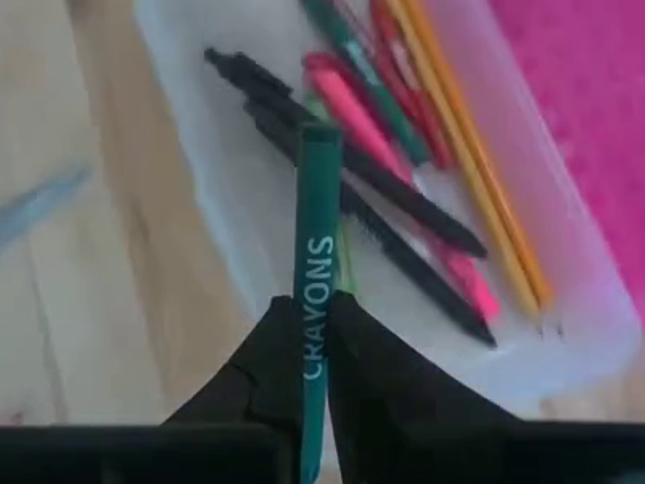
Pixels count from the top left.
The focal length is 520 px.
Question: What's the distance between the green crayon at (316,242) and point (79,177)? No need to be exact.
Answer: approx 176 mm

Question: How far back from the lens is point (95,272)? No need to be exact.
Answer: About 227 mm from the camera.

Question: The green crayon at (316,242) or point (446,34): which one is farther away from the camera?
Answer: Point (446,34) sits farther back.

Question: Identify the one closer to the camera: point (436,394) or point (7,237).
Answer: Looks like point (436,394).

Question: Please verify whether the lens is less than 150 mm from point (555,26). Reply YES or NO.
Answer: NO

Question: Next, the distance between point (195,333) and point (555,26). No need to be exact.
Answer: Around 216 mm.

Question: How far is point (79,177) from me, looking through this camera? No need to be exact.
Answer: Approximately 230 mm.

